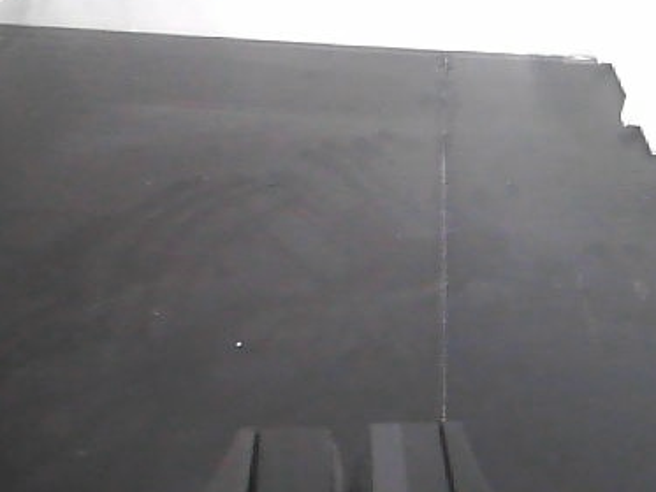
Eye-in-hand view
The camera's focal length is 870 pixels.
**Question:** Can you tell how far the point at (x=176, y=209) is from the camera?
**Answer:** 0.502 m

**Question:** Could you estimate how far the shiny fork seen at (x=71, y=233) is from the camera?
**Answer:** I can't tell, because I don't see any shiny fork.

**Question:** Please report the distance between the lens and the point at (x=271, y=389).
**Answer:** 0.365 m

**Question:** Does this frame include the bare black table? (yes/no)
**Answer:** Yes

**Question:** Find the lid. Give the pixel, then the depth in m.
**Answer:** I don't see the lid anywhere in the frame.

